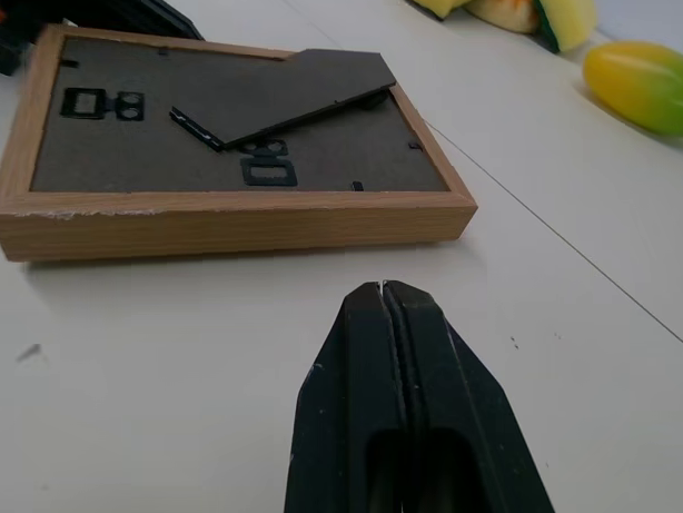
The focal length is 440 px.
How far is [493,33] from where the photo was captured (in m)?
0.469

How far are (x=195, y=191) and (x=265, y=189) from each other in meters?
0.026

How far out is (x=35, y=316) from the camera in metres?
0.135

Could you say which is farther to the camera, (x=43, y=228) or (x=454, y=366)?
(x=43, y=228)

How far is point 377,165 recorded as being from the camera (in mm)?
202

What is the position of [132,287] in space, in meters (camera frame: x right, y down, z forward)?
(-0.073, 0.011, 0.151)

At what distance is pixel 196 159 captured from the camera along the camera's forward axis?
16.6cm

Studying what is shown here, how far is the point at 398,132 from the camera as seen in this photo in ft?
0.751

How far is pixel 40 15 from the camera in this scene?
0.712 ft

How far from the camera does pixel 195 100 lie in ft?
0.634

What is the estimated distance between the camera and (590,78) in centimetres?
39.1

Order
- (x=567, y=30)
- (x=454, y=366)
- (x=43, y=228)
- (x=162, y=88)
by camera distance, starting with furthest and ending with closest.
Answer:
(x=567, y=30), (x=162, y=88), (x=43, y=228), (x=454, y=366)

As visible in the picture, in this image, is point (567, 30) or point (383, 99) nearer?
point (383, 99)

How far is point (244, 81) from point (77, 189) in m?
0.102

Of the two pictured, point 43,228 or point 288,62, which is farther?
point 288,62

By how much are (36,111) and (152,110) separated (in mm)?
41

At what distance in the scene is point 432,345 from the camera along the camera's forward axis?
0.223 feet

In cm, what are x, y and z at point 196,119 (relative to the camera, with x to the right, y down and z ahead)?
(-6.1, -5.7, 18.0)

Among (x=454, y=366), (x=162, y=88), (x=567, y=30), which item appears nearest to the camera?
(x=454, y=366)

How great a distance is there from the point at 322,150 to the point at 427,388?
0.153 m

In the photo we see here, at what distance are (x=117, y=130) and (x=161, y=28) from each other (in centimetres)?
11.2

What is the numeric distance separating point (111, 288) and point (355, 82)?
0.164 metres

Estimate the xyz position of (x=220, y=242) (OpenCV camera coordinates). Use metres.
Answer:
(-0.045, -0.005, 0.161)
